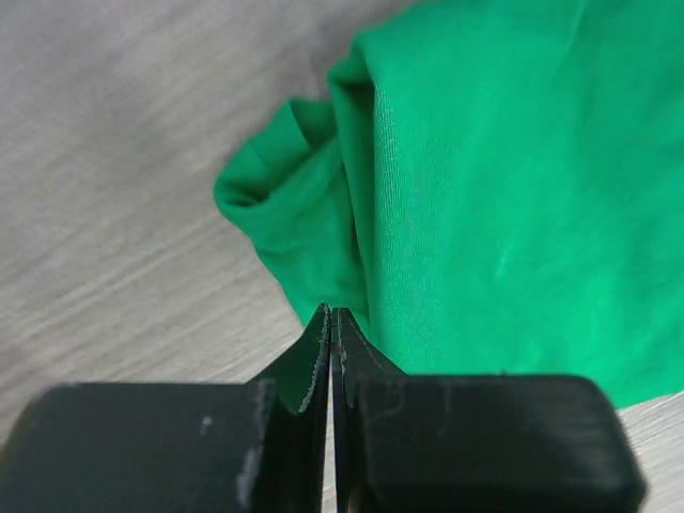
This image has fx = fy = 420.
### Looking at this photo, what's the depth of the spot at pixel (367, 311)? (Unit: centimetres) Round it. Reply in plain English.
18 cm.

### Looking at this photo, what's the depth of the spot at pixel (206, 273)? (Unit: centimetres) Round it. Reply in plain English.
19 cm.

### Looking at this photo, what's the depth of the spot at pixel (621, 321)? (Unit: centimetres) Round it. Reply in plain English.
18 cm.

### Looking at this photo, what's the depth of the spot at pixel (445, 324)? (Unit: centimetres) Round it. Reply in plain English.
17 cm.

